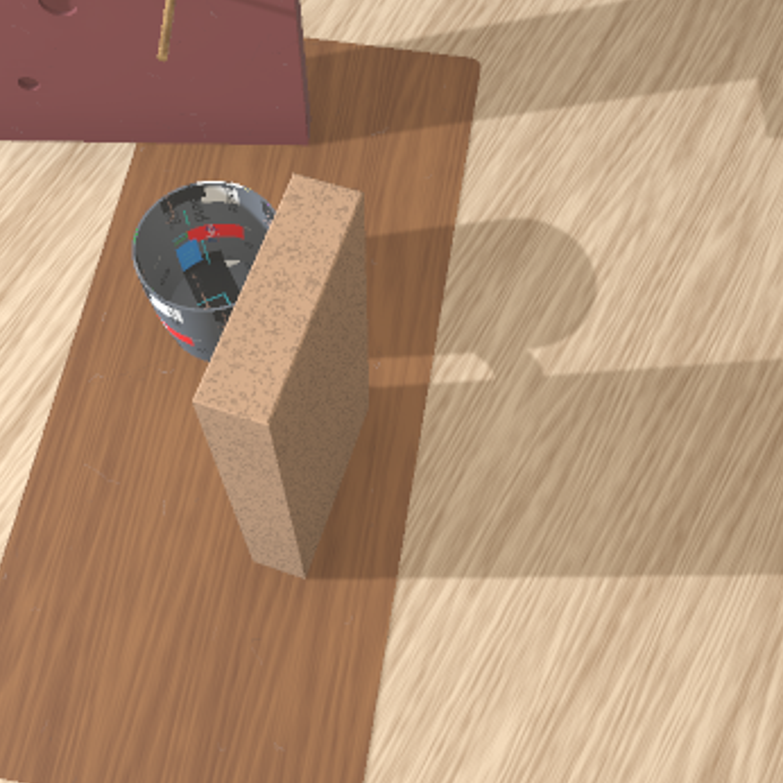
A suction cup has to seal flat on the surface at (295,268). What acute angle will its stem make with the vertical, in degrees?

0°

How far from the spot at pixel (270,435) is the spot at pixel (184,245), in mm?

258 mm

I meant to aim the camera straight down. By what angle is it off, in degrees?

24°

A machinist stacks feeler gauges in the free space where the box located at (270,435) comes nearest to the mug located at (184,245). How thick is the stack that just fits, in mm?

11 mm

